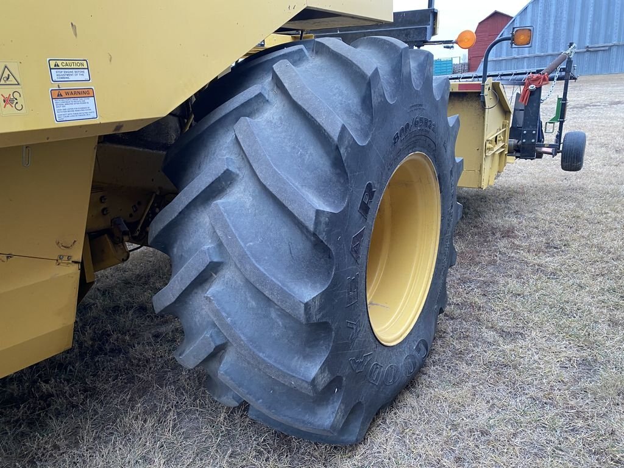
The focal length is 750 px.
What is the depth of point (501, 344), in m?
3.920
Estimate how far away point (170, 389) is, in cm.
360.0
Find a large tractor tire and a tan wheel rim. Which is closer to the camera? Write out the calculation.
Large tractor tire: pixel (312, 231), depth ≈ 269.6 cm
Tan wheel rim: pixel (404, 250), depth ≈ 379.3 cm
Comparison: 269.6 < 379.3
Closer to the camera: large tractor tire
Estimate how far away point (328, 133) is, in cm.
274.0
